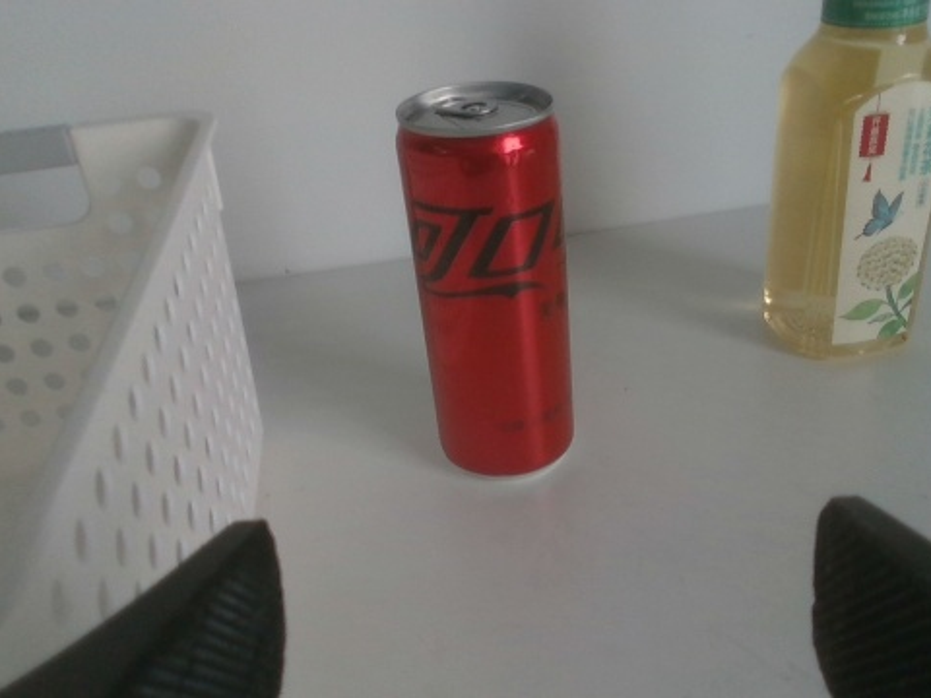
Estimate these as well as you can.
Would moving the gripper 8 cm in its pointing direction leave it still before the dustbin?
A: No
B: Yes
A
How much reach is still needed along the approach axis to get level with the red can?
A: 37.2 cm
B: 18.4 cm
B
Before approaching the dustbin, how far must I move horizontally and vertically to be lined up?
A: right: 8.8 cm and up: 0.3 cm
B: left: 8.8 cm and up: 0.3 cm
B
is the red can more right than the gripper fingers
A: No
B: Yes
A
